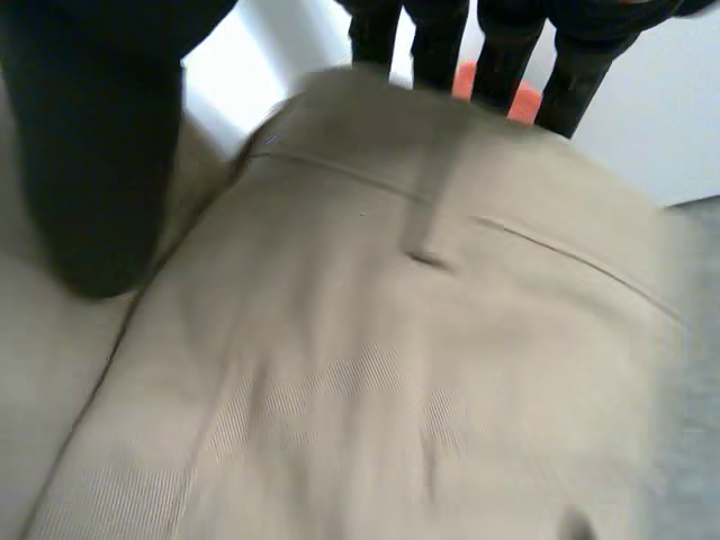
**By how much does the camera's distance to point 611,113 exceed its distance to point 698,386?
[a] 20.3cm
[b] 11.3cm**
b

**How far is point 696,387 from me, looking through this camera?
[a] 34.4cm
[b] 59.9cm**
b

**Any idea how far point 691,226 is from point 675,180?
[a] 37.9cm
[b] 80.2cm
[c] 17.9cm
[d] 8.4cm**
d

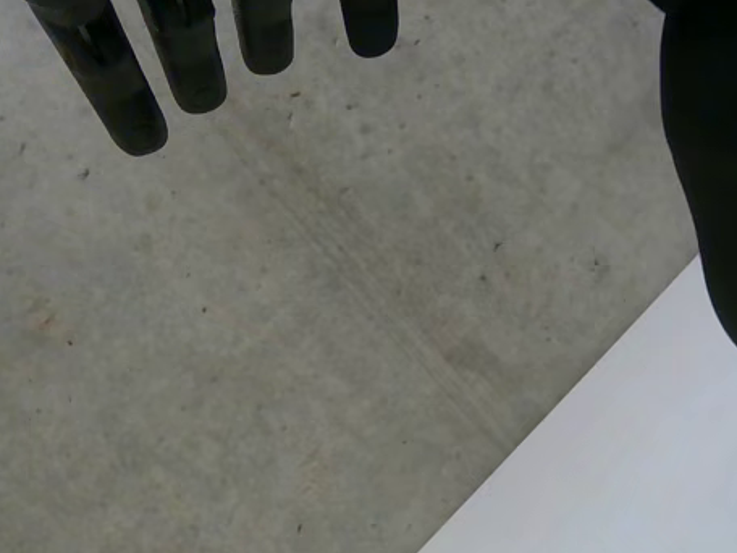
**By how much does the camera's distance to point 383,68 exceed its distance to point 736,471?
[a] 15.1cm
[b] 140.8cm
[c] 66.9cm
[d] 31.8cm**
d

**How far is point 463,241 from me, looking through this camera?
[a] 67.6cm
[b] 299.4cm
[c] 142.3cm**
a

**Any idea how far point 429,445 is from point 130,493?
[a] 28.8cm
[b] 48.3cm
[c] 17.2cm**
a

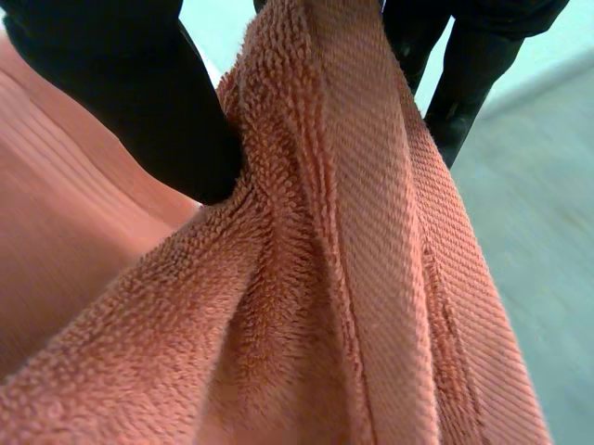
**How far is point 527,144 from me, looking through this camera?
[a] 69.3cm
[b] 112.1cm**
a

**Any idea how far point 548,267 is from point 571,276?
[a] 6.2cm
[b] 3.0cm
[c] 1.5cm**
b

